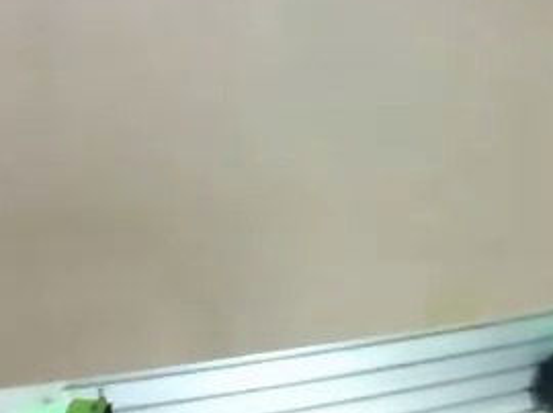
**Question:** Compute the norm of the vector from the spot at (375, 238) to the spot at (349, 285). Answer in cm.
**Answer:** 3.8 cm

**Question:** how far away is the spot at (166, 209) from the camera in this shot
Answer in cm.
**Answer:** 47.1 cm

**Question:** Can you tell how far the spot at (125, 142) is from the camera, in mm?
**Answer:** 453 mm

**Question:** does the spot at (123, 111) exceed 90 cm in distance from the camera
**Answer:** No

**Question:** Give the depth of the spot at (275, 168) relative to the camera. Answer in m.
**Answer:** 0.482 m

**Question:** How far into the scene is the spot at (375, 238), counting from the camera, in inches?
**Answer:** 20.2 in

